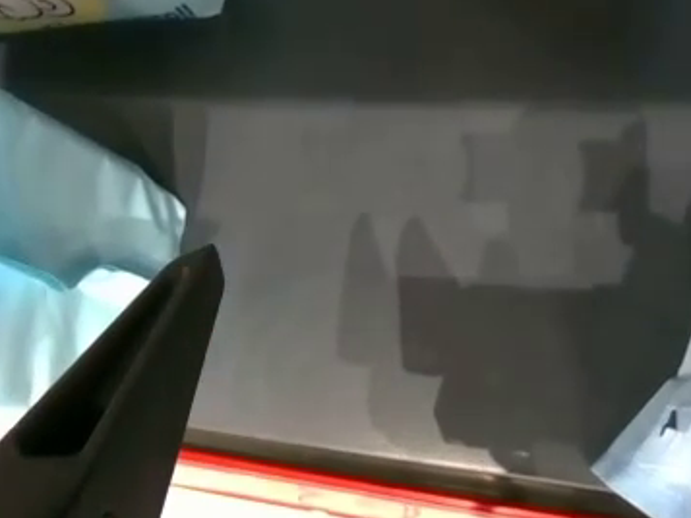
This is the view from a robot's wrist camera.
Need depth of the surface at (651, 350) from the camera. (Unit: cm) Reply in plain English.
Answer:
Close to 19.8 cm.
i need the depth for the surface at (59, 428)
(Unit: cm) Reply in plain English.
Answer:
Estimated at 8.9 cm.
Determine whether the surface at (566, 310) is located at a distance greater than 10 cm from the camera.
Answer:
yes
Which sits closer to the camera, the surface at (359, 157) or the surface at (103, 60), in this frame? Reply in plain English.
Answer:
That would be the surface at (359, 157).
Where along the depth axis is the surface at (544, 327), counting from the camera? (Unit: cm) Reply in plain English.
Answer:
About 21.2 cm.
please estimate depth for the surface at (463, 464)
(Unit: cm) Reply in plain English.
Answer:
About 20.8 cm.
